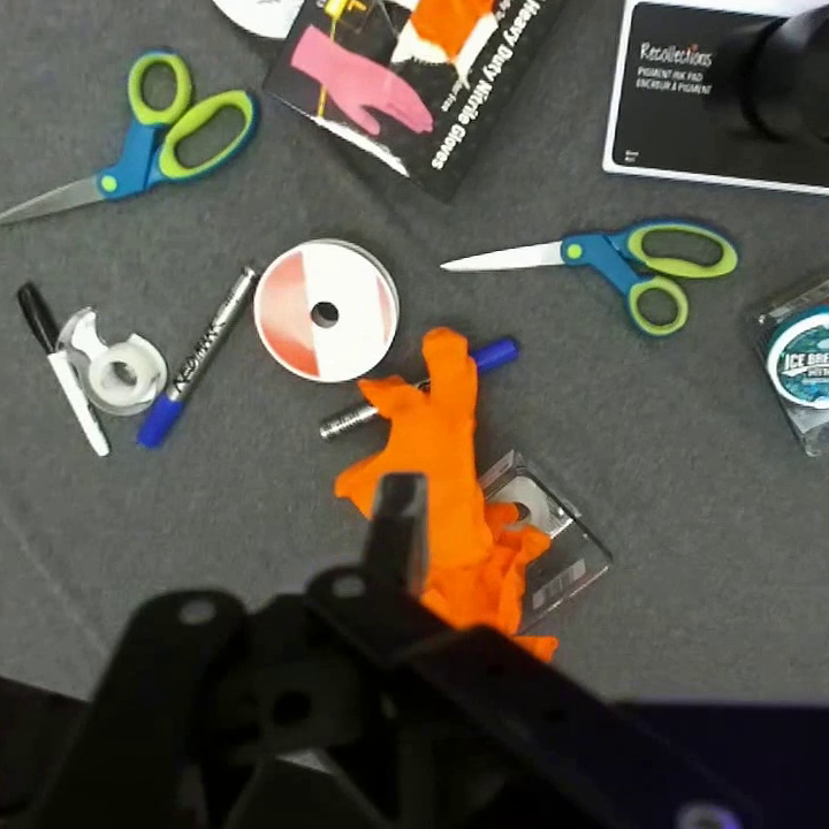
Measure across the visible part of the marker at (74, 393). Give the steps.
Physical size ≈ 13.9 cm
Opposite edges: (23, 285), (104, 456)
Apparent size = √((104 − 23)² + (456 − 285)²) = 189 px
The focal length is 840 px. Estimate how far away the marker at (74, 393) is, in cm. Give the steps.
Depth = focal length × physical size ÷ apparent size = 840 × 13.9 ÷ 189 = 61.8 cm
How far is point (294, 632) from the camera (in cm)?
11.3
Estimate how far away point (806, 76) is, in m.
0.521
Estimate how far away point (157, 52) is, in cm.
56.1
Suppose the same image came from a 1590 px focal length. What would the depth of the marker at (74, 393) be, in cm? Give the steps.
Depth = focal length × physical size ÷ apparent size = 1590 × 13.9 ÷ 189 = 116.9 cm
